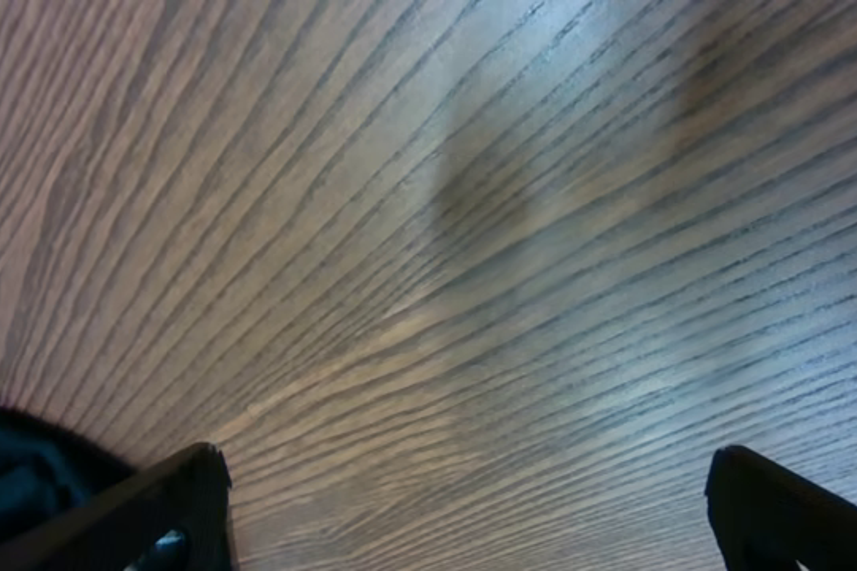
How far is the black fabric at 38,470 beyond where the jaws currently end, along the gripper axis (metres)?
0.159 m.
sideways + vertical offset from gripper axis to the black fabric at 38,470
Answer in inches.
Left: 10.2 in; down: 6.2 in.
